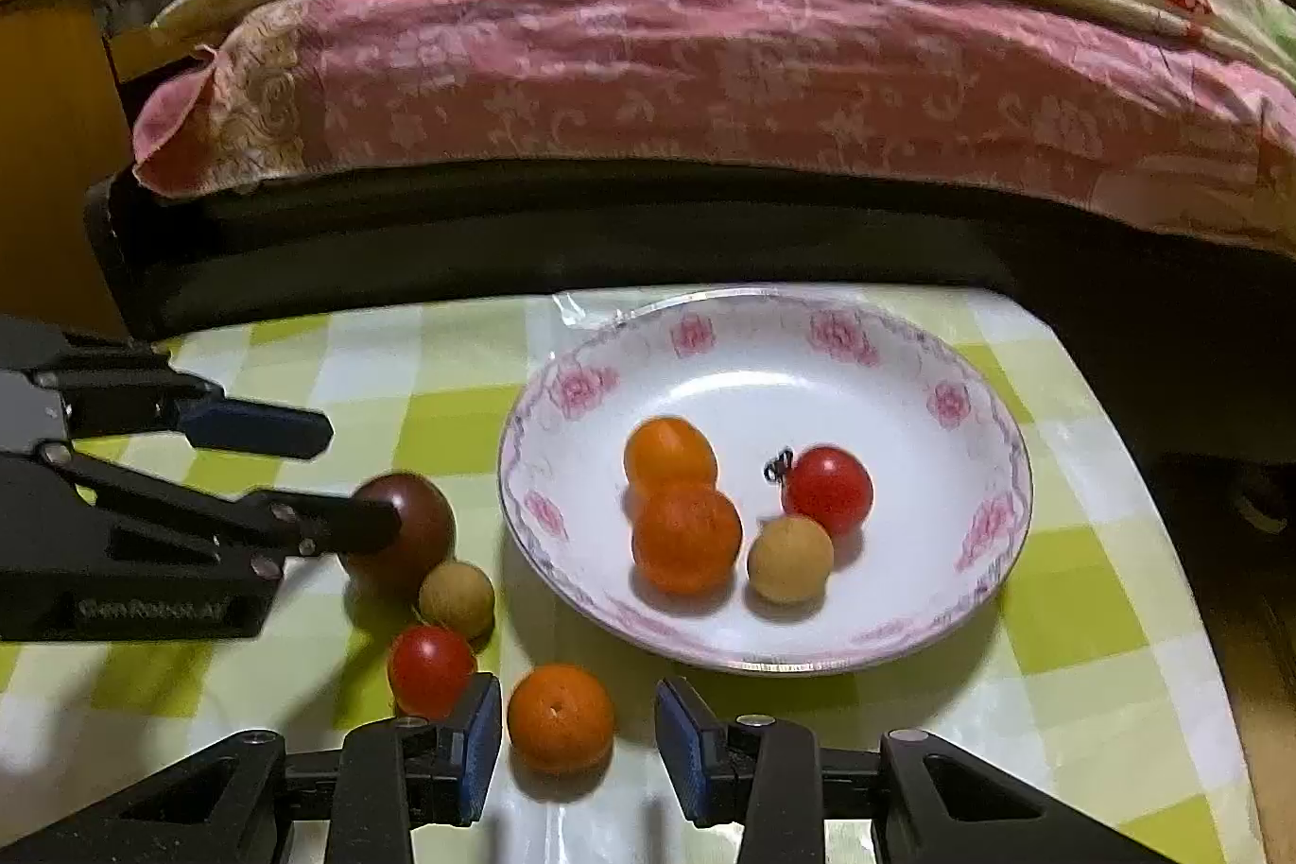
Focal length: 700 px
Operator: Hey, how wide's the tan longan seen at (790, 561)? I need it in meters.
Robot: 0.026 m
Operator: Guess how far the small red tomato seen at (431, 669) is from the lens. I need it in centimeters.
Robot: 19.9 cm
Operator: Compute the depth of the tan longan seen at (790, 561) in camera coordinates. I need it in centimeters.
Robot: 20.2 cm
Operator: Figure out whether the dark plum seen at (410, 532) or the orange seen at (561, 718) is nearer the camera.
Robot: the orange
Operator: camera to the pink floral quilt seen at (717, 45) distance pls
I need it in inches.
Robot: 10.5 in
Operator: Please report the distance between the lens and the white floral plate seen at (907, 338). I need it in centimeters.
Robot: 25.5 cm
